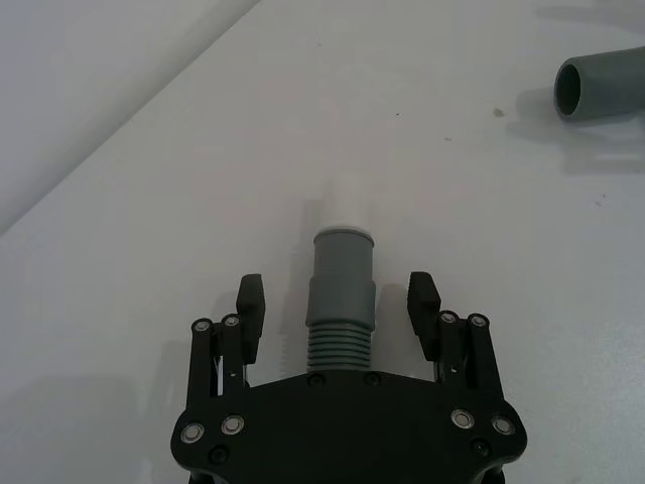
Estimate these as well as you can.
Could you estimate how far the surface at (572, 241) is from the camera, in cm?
That's 18.4 centimeters.
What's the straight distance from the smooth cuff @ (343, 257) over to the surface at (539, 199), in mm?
I get 108 millimeters.
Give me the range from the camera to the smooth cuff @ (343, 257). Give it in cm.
Roughly 16.3 centimeters from the viewpoint.
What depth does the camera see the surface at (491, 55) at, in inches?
I'd say 9.6 inches.
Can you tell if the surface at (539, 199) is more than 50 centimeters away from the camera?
No
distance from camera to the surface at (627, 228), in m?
Roughly 0.184 meters from the viewpoint.
